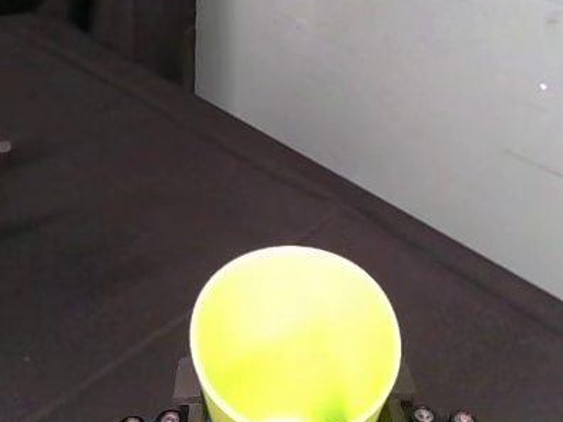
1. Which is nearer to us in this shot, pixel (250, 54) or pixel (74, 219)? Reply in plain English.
It's pixel (74, 219).
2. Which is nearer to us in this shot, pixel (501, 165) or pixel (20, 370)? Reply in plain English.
It's pixel (20, 370).
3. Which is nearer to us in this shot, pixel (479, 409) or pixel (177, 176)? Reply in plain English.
It's pixel (479, 409).
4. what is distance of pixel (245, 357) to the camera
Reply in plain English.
It's 0.184 m away.
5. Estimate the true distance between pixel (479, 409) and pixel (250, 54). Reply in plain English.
Somewhere around 0.707 m.
